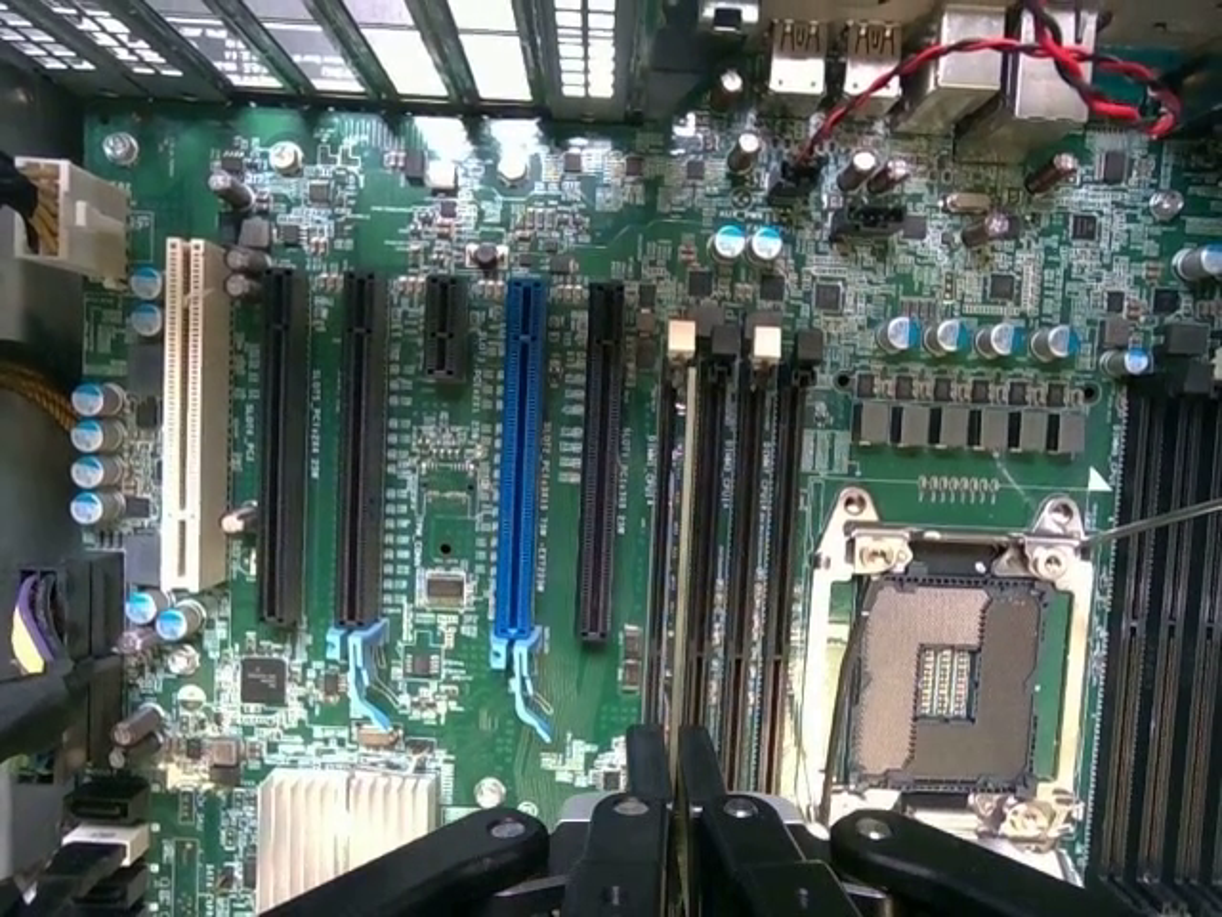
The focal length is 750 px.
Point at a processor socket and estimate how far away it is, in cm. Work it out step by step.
Location: (946, 679)
Opposite edges: (938, 784), (953, 580)
Span in the image = √((953 − 938)² + (784 − 580)²) = 205 px
Physical span ≈ 5.6 cm
Distance = focal length × physical span ÷ span in the image = 750 × 5.6 ÷ 205 = 20.5 cm
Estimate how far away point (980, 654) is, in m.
0.201
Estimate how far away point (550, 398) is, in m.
0.197
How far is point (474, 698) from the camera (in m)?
0.201
